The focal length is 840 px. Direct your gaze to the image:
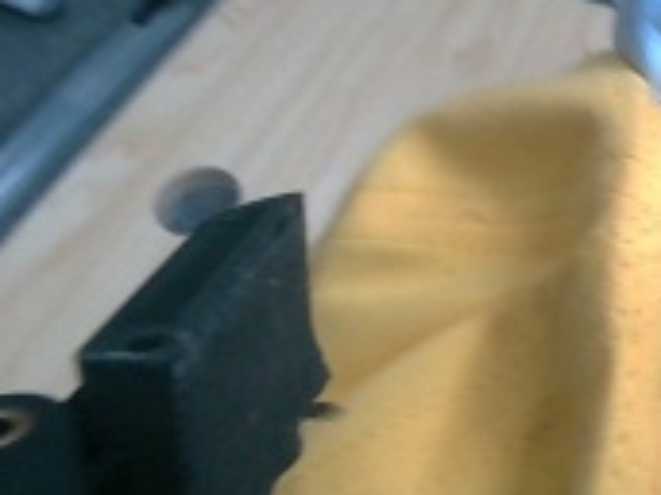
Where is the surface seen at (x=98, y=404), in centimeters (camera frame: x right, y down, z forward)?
(-1.8, 1.3, 7.4)

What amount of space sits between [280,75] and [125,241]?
14.8 centimetres

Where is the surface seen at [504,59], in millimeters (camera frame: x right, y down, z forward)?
(114, -124, 540)

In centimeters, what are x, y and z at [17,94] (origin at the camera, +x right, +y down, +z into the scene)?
(-50.5, -25.5, 151.6)

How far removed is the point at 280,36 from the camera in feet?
1.92

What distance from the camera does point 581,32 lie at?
1.779 feet

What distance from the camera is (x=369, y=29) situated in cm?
57.6

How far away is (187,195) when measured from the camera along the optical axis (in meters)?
0.52

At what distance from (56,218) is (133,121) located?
0.259ft

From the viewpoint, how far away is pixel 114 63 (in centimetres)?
151.9

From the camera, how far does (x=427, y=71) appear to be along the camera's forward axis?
21.49 inches

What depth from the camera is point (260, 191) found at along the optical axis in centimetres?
51.3

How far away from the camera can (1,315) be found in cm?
49.3

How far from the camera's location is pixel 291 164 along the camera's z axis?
0.52m
